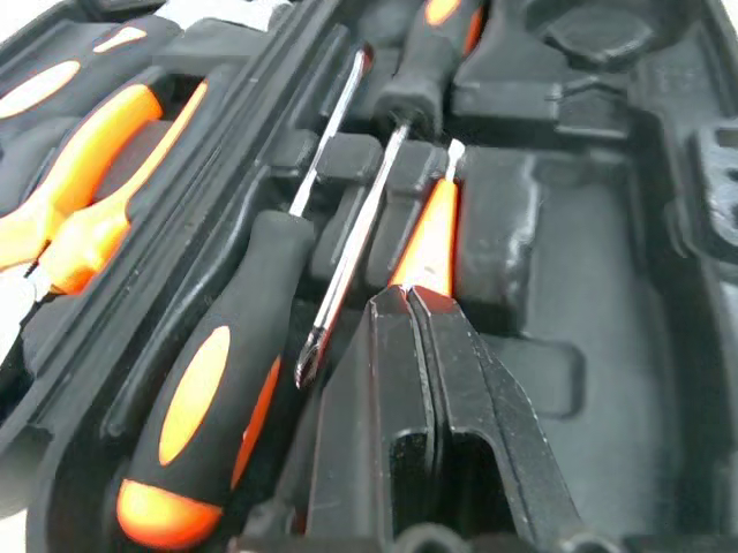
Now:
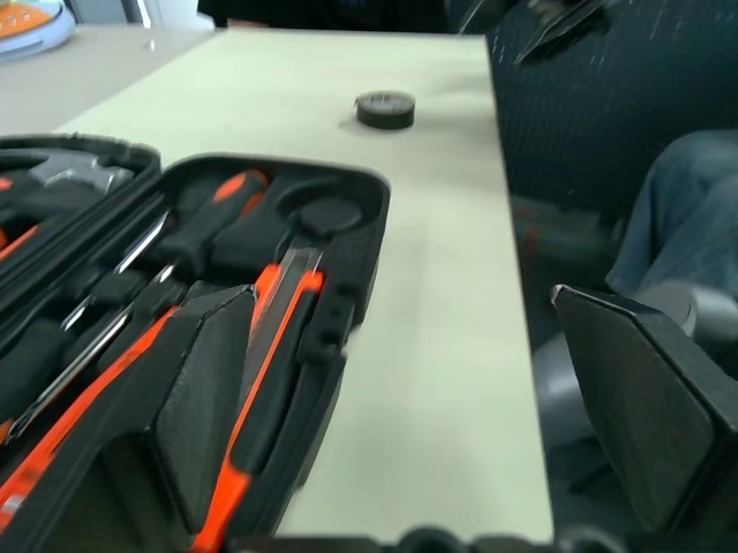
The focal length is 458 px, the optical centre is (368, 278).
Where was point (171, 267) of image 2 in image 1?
[404, 126]
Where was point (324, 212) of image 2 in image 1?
[588, 28]
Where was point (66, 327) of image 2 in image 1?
[297, 218]
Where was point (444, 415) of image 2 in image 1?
out of view
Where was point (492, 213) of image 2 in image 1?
out of view
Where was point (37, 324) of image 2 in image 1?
[263, 219]
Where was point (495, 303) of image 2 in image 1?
out of view
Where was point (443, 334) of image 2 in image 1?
out of view
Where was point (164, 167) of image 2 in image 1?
out of view
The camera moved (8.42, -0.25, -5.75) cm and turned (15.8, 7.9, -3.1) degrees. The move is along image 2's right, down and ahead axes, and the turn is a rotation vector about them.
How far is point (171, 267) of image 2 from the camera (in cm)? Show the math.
Same point in image 1: (404, 126)
Lens distortion: small
With the camera's turn undone = (404, 126) rotated by (-15.8, -7.9, 3.1) degrees = (345, 258)
Parallax in x = 345 - 171 = 174 px
Pixels from centre = 345 - 368 = -23 px
Depth = (focal length · move right - pixels from centre · move ahead) / parallax = (458 · 8.42 - (-23) · (-5.75)) / 174 = (3856.36 - 132.25) / 174 = 3724.11 / 174 = 21.4 cm
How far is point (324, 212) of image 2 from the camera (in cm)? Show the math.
Same point in image 1: (588, 28)
Lens distortion: small
With the camera's turn undone = (588, 28) rotated by (-15.8, -7.9, 3.1) degrees = (506, 191)
Parallax in x = 506 - 324 = 182 px
Pixels from centre = 506 - 368 = 138 px
Depth = (focal length · move right - pixels from centre · move ahead) / parallax = (458 · 8.42 - 138 · (-5.75)) / 182 = (3856.36 - (-793.5)) / 182 = 4649.86 / 182 = 25.5 cm
